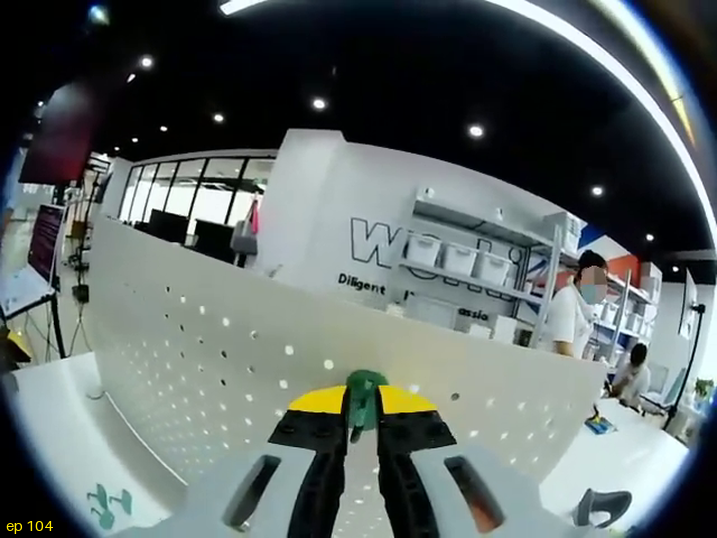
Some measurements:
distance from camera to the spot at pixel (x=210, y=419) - 0.15 m
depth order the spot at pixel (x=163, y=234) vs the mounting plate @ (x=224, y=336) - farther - the spot at pixel (x=163, y=234)
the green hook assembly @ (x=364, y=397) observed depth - 0.12 m
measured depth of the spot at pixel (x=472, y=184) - 2.42 m
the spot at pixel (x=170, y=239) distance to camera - 2.10 m
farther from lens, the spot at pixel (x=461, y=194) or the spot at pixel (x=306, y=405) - the spot at pixel (x=461, y=194)
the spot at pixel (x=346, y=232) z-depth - 2.61 m
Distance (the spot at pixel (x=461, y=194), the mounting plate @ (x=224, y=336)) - 2.79 m
